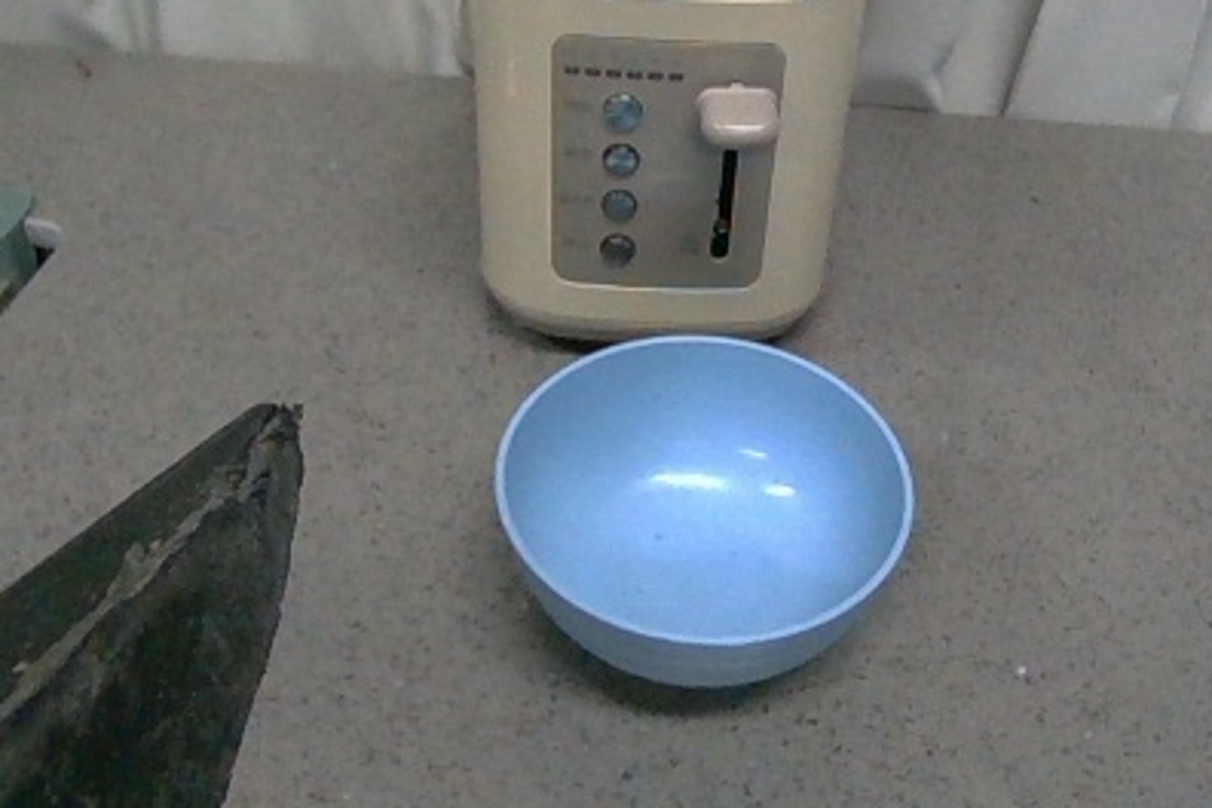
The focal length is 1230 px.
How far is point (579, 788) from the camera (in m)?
0.36
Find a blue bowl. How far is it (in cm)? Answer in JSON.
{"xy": [705, 497], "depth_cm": 44.9}
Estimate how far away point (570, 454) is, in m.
0.43
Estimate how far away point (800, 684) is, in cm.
39.4
